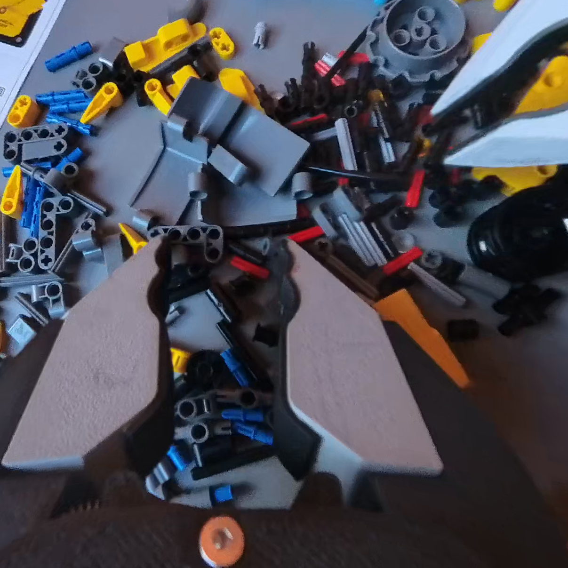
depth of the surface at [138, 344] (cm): 8
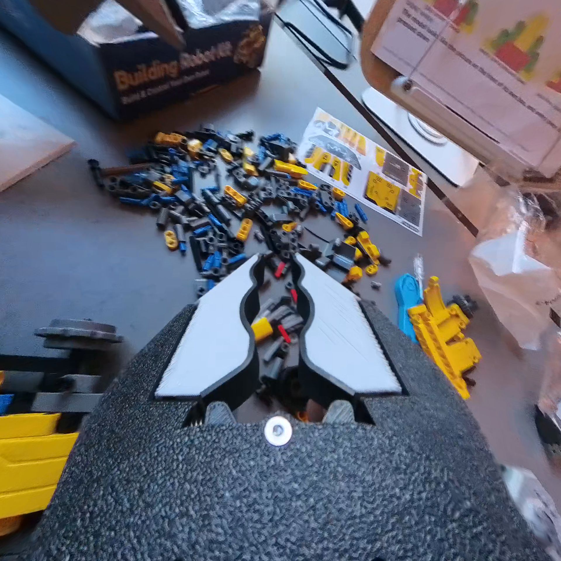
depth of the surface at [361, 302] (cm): 10
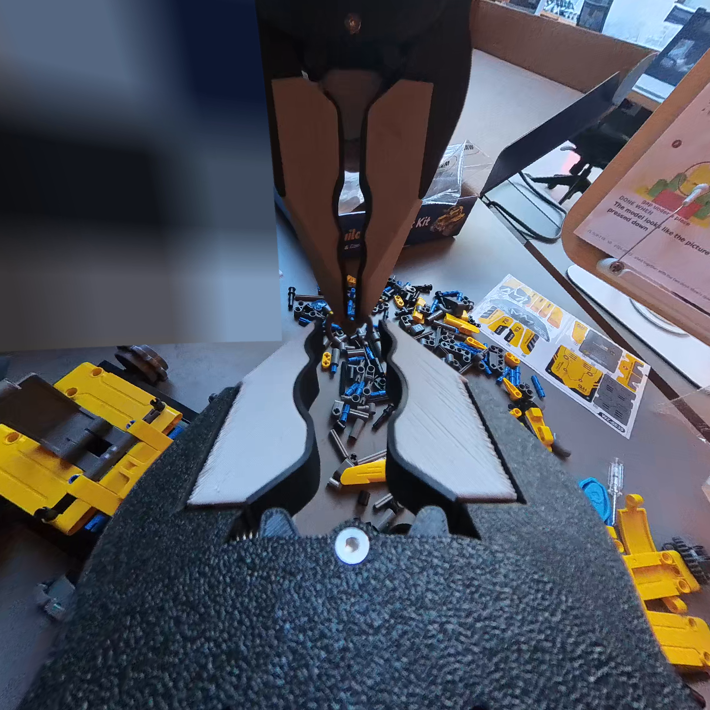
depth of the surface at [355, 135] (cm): 15
